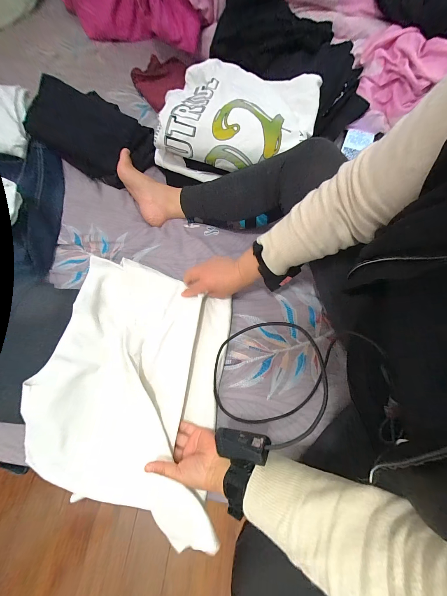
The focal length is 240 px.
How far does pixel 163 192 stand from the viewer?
1.867ft

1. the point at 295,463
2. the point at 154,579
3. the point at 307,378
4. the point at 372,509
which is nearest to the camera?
the point at 372,509

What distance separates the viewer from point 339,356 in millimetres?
460

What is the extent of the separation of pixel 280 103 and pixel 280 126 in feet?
0.260

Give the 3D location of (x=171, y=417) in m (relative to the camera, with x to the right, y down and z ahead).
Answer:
(-0.092, 0.210, 0.415)

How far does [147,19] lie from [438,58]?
2.445 feet

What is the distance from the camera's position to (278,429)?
416mm

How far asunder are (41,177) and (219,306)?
560mm

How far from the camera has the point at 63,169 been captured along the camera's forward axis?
2.040ft

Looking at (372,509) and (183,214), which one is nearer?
(372,509)

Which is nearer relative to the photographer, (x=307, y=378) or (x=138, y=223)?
(x=307, y=378)

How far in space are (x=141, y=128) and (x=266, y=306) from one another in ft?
1.943

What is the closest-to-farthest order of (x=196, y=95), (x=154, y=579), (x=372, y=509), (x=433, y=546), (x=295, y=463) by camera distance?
(x=433, y=546) → (x=372, y=509) → (x=295, y=463) → (x=196, y=95) → (x=154, y=579)

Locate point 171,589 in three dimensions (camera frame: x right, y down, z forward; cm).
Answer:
(-16.2, 91.2, 73.8)

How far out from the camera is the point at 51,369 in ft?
1.354

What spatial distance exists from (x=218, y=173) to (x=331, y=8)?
649mm

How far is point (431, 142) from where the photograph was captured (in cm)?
18.0

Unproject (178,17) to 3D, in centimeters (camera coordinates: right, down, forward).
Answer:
(-12.0, -74.9, 63.1)

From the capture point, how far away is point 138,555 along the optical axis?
759 millimetres

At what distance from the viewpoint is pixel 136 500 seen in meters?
0.392

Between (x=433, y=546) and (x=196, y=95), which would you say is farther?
(x=196, y=95)

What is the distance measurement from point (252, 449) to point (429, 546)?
165 millimetres

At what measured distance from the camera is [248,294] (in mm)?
509
